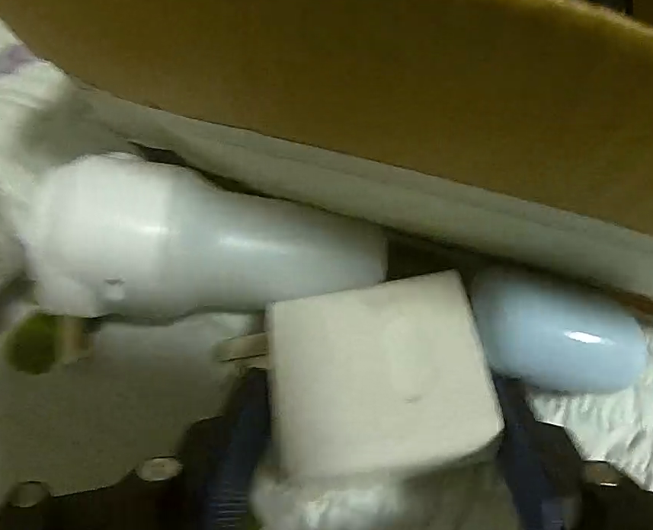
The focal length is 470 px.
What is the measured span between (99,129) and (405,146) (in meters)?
0.148

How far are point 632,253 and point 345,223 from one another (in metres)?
0.073

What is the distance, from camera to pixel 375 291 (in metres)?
0.116

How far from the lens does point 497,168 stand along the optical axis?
76 millimetres

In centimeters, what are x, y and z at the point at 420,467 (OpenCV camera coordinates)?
(2.0, 4.5, 9.6)

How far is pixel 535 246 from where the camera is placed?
0.100 m

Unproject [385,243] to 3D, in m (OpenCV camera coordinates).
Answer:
(0.016, -0.006, 0.130)

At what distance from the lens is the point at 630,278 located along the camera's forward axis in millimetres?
96

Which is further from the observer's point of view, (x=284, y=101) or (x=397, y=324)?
(x=397, y=324)

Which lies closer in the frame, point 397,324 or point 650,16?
point 397,324

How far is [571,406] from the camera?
0.110 m

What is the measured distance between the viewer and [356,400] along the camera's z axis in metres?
0.101

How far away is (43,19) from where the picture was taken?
7.9 cm

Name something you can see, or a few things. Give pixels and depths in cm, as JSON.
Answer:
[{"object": "open cardboard box", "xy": [457, 89], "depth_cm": 6.1}, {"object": "white cube charger", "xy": [381, 378], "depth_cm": 10.3}]

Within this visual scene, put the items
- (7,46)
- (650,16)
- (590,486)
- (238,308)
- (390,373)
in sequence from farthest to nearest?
(7,46), (650,16), (238,308), (390,373), (590,486)

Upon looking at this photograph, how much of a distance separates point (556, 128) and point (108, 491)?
10.0cm

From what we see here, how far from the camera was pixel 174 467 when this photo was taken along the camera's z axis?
0.079 meters

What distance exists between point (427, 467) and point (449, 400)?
0.016 meters
